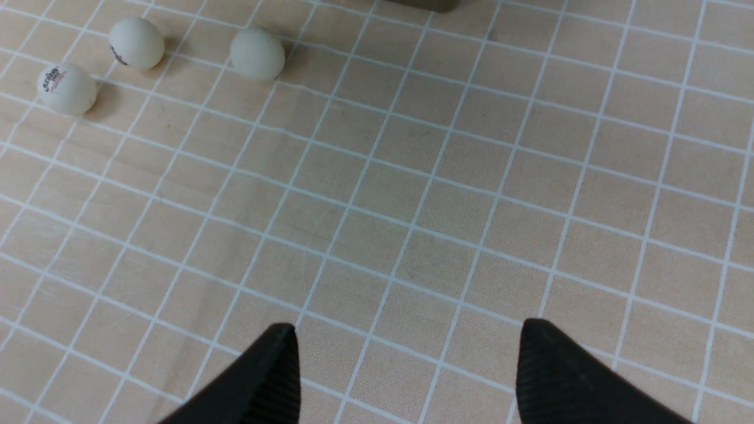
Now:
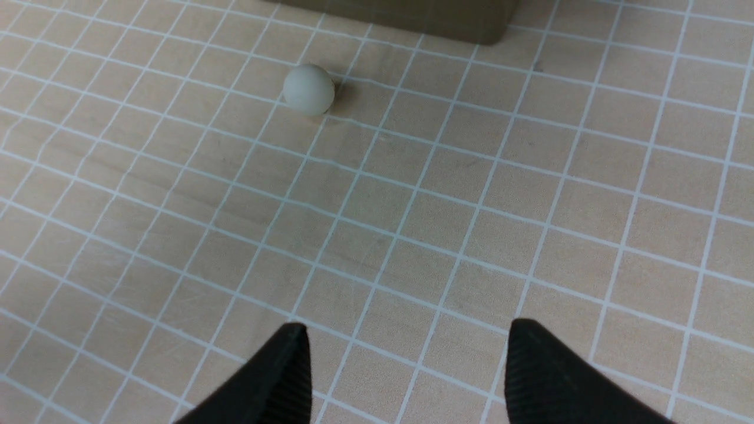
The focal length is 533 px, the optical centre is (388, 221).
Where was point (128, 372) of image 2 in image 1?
[68, 347]
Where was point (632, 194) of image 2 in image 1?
[581, 165]
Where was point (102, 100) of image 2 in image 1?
[37, 63]
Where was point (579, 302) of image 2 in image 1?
[527, 270]
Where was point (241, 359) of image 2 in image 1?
[188, 332]
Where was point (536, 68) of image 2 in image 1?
[490, 37]
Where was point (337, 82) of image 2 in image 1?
[287, 47]
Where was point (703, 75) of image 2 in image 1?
[651, 48]
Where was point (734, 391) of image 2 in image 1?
[672, 355]
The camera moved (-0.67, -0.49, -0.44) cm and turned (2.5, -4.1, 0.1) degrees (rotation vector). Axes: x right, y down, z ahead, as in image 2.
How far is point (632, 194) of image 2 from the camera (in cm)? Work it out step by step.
In image 1: (581, 165)
Lens distortion: small
Corrected for the turn = (581, 165) rotated by (-2.5, 4.1, -0.1) degrees = (624, 187)
Shift in x = 624 − 632 = -8 px, too small to triangulate
Estimated depth ≈ 35.5 cm
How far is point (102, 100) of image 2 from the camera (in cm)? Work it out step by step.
In image 1: (37, 63)
Lens distortion: small
Corrected for the turn = (37, 63) rotated by (-2.5, 4.1, -0.1) degrees = (93, 95)
Shift in x = 93 − 102 = -9 px, too small to triangulate
Estimated depth ≈ 48.2 cm
